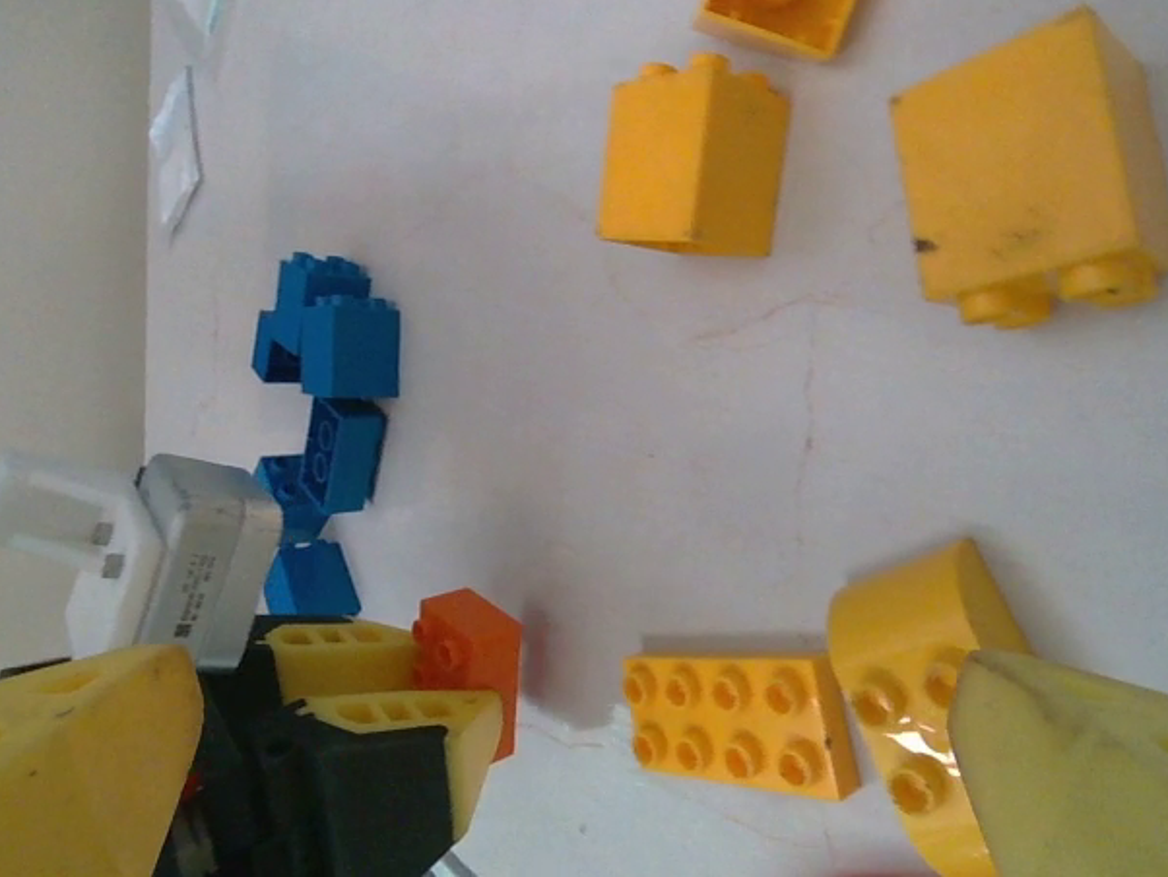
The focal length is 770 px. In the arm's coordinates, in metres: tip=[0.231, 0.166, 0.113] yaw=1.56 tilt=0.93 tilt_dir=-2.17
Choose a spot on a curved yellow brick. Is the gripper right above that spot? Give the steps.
Curved yellow brick: at (918, 654)
Spot straight below the gripper: (908, 576)
Error right in the image ~ 0.006 m
Error up in the image ~ -0.013 m
Image right, in the arm's axes = (cos(yaw), sin(yaw)) = (cos(1.56), sin(1.56)) = (0.011, 1.000)
Image up, in the arm's axes = (-sin(yaw), cos(yaw)) = (-1.000, 0.011)
Move = error right * image right + error up * image up = 0.006 * (0.011, 1.000) + (-0.013) * (-1.000, 0.011) = (0.013, 0.006) m
Goal = tip + move = (0.231, 0.166) + (0.013, 0.006) = (0.244, 0.172) m
Length of the move = sqrt(0.013**2 + 0.006**2) = 0.014 m
Lined up (within 0.02 m)? 0.014 < 0.02, so yes
